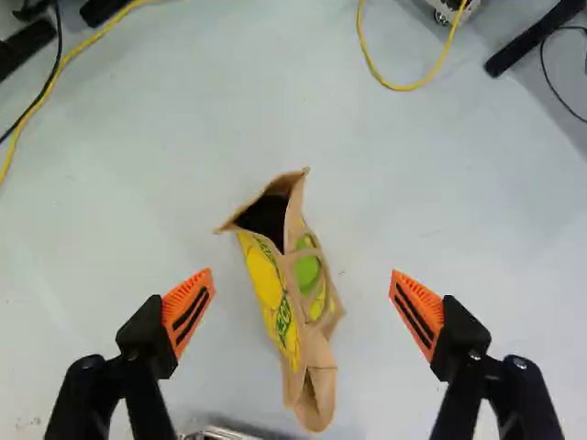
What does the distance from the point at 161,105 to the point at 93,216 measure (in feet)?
1.376

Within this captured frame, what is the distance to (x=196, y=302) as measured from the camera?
149mm

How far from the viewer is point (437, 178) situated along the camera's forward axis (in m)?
0.705

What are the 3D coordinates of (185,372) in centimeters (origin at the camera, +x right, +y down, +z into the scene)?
(-35.3, 43.4, 65.9)

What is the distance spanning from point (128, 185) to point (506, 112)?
4.162ft

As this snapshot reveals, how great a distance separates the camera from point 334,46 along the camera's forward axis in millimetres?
733

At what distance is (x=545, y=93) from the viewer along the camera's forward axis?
0.730m

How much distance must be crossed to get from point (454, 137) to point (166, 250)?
99.2 centimetres

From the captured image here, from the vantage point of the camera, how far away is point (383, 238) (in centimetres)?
69.2

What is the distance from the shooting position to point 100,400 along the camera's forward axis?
0.099 meters

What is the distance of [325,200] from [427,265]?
0.381 m

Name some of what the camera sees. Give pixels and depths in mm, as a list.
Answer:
- bag [298, 317]: 406 mm

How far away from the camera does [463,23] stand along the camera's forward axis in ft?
2.434

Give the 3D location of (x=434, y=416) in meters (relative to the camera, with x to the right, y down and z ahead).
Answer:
(0.405, 0.576, 0.661)

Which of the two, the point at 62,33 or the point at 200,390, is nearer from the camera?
the point at 200,390

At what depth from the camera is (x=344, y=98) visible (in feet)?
2.363
